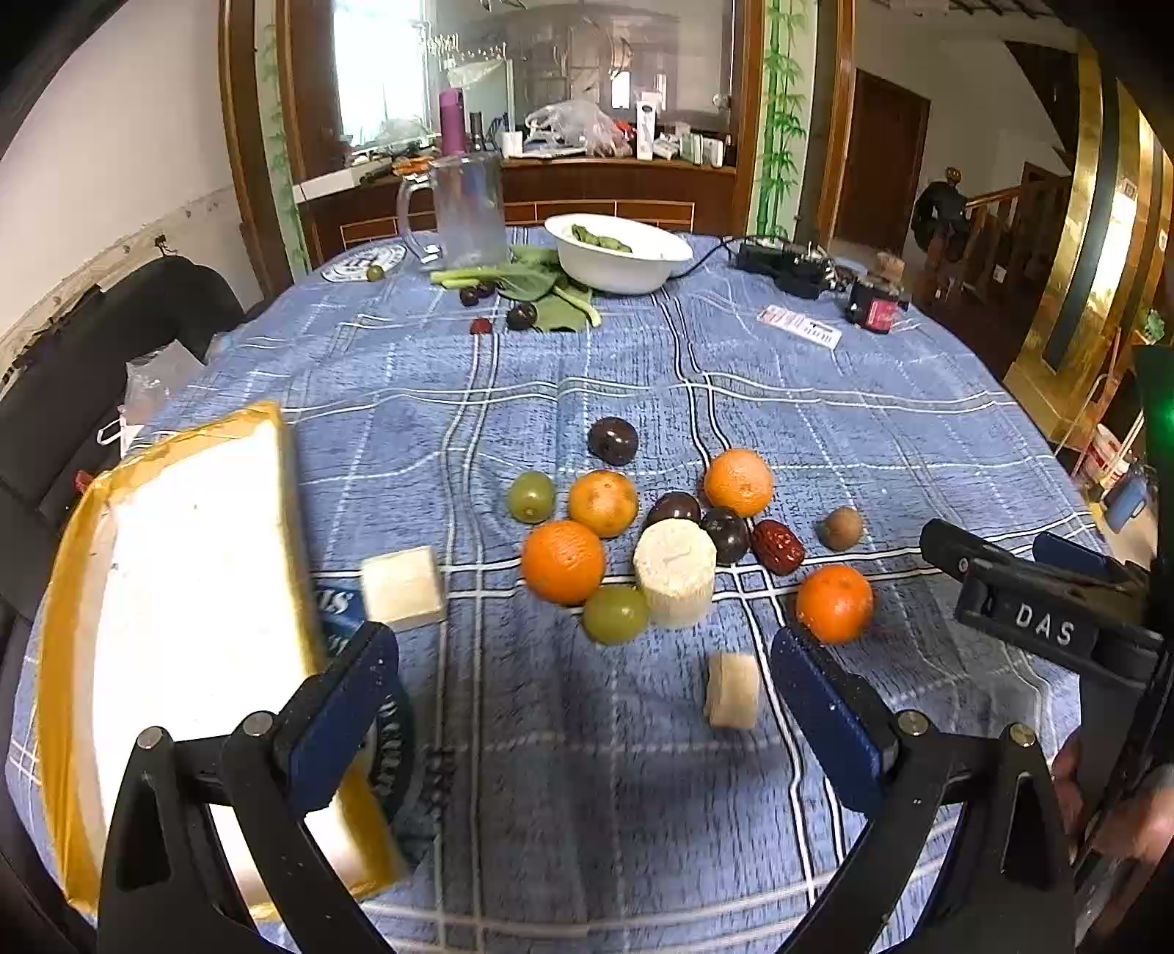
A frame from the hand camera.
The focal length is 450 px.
Which is the smaller object in reality, the green fruit at pixel <617, 610> or the small round orange citrus fruit at pixel <560, 555>?
The green fruit
How must the white bowl at pixel <642, 269> translate in the camera frame (left/right, up/down, forward/back) to arrive where the small round orange citrus fruit at pixel <560, 555> is?
64 mm to the left; 234 mm down; 202 mm back
The green fruit at pixel <617, 610> is the goal: which vertical direction on screen gets the white bowl at pixel <642, 269> there?
Down
Moving the white bowl at pixel <642, 269> so it sits at the green fruit at pixel <617, 610>: farther from the camera, or closer to the camera?
Closer
